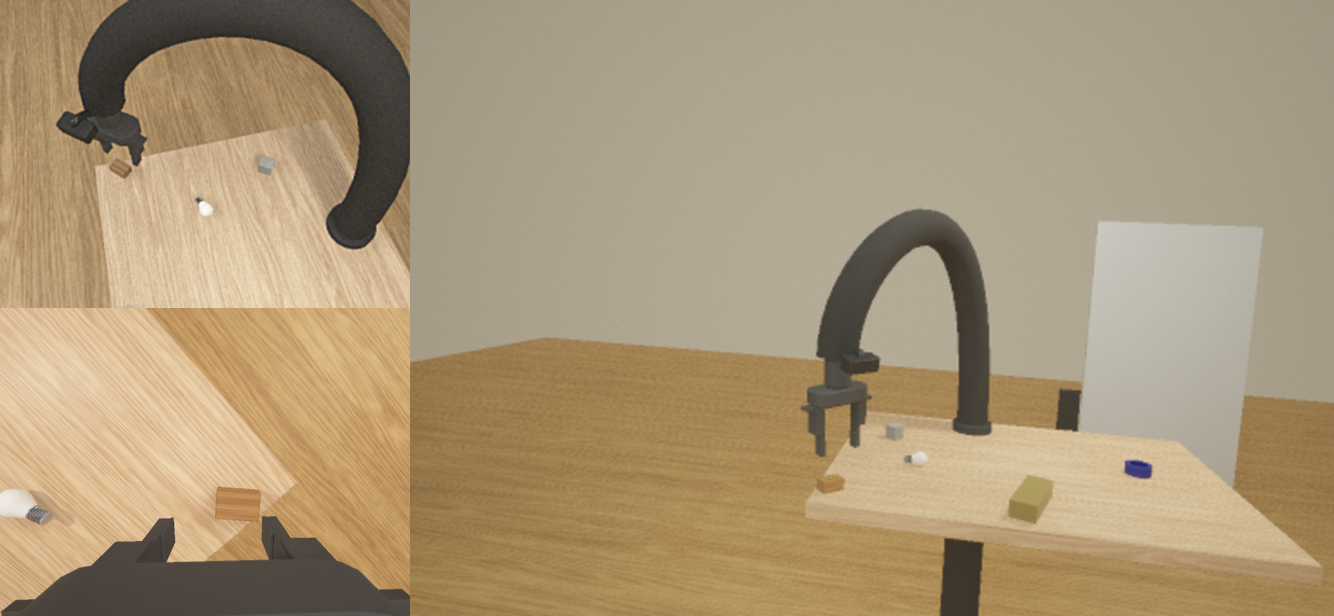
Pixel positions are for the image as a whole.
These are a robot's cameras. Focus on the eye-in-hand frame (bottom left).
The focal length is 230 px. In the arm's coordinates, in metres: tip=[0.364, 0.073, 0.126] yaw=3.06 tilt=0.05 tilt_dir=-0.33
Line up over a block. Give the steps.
Block: at (237, 504)
Going straight down, the gripper lands at: (221, 510)
Gap right in the picture ≈ 0.014 m
Gap up in the picture ≈ 0.005 m
Picture right, in the arm's axes = (cos(yaw), sin(yaw)) = (cos(3.06), sin(3.06)) = (-0.997, 0.082)
Picture up, in the arm's axes = (-sin(yaw), cos(yaw)) = (-0.082, -0.997)
Move = gap right × picture right + gap up × picture up = 0.014 × (-0.997, 0.082) + 0.005 × (-0.082, -0.997) = (-0.014, -0.004) m
Target = tip + move = (0.364, 0.073) + (-0.014, -0.004) = (0.350, 0.069) m
Length of the move = √((-0.014)² + (-0.004)²) = 0.015 m
Lined up before the move (within 0.02 m)? 0.015 < 0.02, so yes
